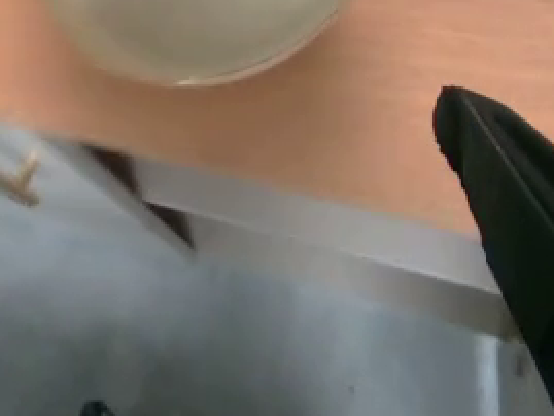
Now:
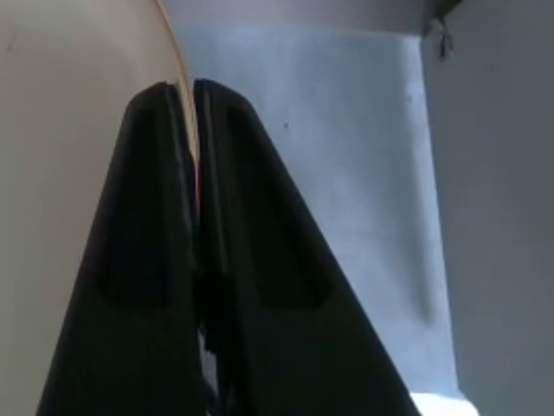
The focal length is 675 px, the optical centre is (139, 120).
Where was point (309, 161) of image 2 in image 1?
out of view
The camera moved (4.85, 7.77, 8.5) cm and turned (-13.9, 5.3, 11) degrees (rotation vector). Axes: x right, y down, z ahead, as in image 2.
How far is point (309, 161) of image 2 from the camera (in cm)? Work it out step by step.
In image 1: out of view, so can't triangulate
Depth by eye: about 89.1 cm
